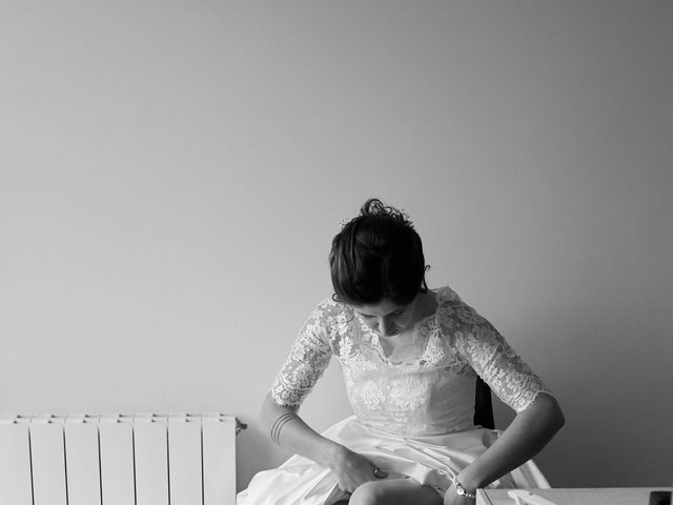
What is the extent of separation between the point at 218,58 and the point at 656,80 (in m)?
1.39

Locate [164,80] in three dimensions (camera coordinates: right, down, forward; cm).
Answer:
(-52, -52, 226)

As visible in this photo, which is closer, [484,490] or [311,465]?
[484,490]

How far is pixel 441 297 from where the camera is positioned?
1.94 metres

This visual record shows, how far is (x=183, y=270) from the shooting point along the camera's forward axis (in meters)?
2.32

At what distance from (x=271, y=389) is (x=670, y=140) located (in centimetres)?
151

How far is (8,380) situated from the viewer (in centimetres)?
231

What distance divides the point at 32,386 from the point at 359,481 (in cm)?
118

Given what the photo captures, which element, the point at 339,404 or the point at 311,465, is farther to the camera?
the point at 339,404

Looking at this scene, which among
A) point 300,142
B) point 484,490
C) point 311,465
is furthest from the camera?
point 300,142

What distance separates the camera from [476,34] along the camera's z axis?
232cm

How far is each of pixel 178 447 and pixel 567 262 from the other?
136cm

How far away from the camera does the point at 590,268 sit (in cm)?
243

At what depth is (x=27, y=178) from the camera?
2.25 metres

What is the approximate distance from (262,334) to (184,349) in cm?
25

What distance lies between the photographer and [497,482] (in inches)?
68.8

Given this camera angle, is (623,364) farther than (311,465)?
Yes

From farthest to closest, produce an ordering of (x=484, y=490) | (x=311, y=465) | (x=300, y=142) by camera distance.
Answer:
(x=300, y=142), (x=311, y=465), (x=484, y=490)

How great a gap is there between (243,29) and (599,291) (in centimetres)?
141

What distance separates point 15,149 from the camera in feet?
7.36

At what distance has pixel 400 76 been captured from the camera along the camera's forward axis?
2.31m

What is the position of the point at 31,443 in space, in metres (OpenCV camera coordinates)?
(-0.91, 0.57, 2.22)

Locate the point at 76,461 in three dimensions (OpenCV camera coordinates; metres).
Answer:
(-0.78, 0.62, 2.22)
